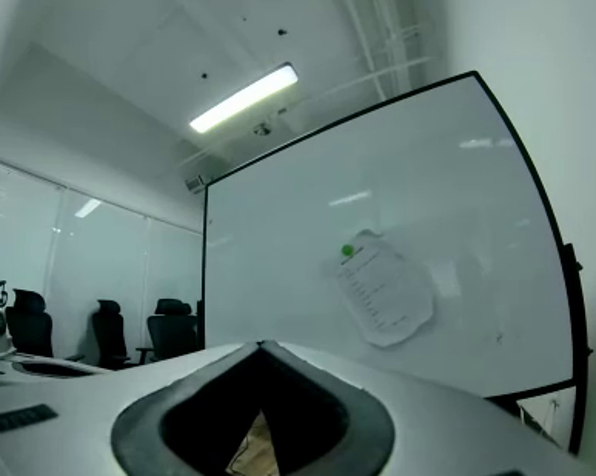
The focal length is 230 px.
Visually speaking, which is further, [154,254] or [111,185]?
[154,254]

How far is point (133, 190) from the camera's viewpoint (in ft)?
8.244

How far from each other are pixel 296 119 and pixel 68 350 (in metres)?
3.955

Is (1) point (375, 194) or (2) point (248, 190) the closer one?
(1) point (375, 194)

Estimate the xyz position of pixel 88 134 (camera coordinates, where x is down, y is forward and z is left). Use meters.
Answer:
(-1.267, 1.992, 2.510)

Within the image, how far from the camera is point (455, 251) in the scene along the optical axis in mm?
543

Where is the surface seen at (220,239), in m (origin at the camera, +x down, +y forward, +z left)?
(0.008, 0.949, 0.325)

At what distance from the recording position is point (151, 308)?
2.505 meters

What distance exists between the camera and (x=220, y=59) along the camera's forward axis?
6.950 ft

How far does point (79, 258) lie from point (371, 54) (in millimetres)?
3905

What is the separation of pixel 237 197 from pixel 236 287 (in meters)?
0.373

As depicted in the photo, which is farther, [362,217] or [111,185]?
[111,185]

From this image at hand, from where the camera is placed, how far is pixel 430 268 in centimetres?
56.4

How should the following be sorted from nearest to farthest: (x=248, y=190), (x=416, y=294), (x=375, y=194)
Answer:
(x=416, y=294) < (x=375, y=194) < (x=248, y=190)

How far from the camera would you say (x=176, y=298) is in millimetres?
2873

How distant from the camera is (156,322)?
1.950 m

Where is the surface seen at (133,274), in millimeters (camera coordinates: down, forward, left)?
(471, 2375, 1975)

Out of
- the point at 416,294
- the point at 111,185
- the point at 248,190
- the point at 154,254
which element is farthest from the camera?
the point at 154,254

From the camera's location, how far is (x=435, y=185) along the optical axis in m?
0.597

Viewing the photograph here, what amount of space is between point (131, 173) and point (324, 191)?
293.7 cm

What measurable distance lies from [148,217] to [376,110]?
9.812 feet

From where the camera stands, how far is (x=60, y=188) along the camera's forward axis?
171.9 centimetres

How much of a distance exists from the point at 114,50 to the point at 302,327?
10.627ft
